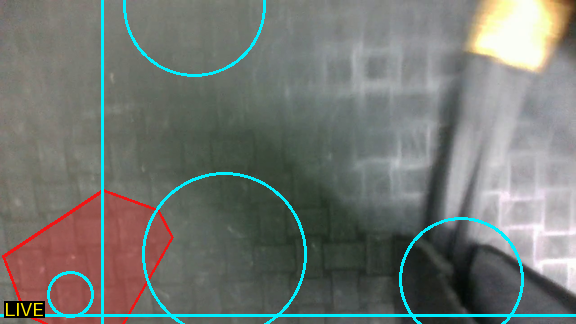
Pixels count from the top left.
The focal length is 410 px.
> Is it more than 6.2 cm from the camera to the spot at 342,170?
yes
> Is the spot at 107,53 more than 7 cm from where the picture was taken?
yes
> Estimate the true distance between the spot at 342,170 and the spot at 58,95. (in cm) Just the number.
8.9
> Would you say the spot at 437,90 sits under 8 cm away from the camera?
no
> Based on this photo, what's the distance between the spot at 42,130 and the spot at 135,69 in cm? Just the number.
3.5
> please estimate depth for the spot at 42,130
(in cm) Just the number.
12.6
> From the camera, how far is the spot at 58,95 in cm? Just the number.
12.4
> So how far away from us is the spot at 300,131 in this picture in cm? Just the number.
12.5
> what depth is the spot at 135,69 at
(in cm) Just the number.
12.3
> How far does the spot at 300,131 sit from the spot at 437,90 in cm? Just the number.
4.3
